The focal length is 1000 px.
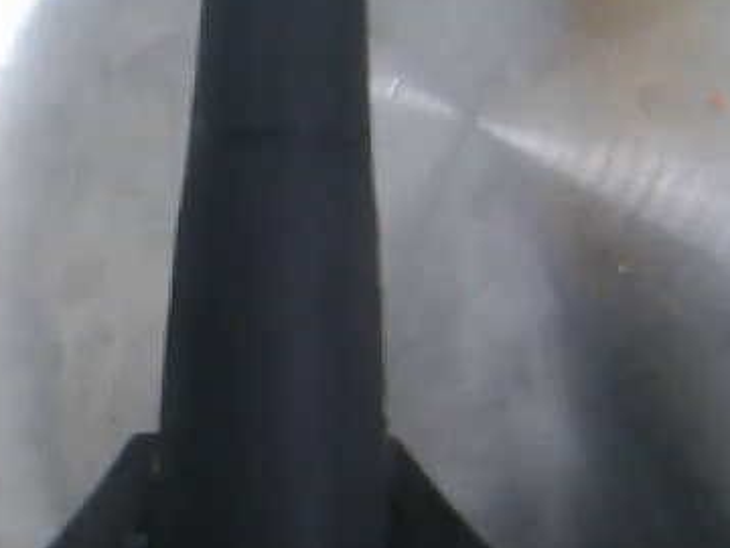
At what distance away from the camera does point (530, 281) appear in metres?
0.151

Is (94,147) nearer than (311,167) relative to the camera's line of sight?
No

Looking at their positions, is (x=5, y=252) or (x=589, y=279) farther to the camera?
(x=5, y=252)

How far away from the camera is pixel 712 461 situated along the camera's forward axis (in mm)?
131

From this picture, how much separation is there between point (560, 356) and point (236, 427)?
0.074 m

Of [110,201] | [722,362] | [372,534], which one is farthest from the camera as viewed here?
[110,201]

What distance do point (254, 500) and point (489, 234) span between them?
8.4 centimetres

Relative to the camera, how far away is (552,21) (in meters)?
0.158

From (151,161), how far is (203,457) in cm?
13.3

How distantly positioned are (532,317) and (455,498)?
29mm

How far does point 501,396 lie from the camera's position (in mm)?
149

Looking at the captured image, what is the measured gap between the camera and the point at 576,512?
0.140 metres

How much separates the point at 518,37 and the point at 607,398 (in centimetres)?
5.8

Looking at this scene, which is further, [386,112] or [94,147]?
[94,147]

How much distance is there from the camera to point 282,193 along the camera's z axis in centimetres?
9.1

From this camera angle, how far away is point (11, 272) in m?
0.216

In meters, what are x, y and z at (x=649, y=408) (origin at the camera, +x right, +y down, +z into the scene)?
(0.037, 0.017, 0.137)

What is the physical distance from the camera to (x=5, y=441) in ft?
0.664

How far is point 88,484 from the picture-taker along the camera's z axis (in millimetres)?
191

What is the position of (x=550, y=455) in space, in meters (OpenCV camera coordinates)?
(0.025, 0.025, 0.143)

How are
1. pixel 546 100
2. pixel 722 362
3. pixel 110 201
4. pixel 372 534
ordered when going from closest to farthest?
pixel 372 534 < pixel 722 362 < pixel 546 100 < pixel 110 201

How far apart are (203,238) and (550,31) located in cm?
8.6

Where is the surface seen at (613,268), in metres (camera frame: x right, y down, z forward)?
(0.034, -0.001, 0.144)
